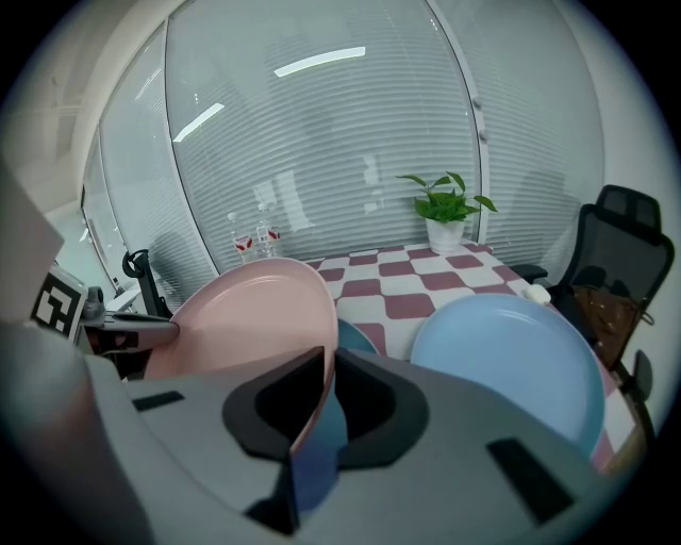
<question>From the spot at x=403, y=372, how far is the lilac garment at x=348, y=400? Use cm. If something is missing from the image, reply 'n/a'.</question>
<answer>n/a</answer>
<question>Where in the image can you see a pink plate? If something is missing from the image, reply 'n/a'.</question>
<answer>x=246, y=315</answer>
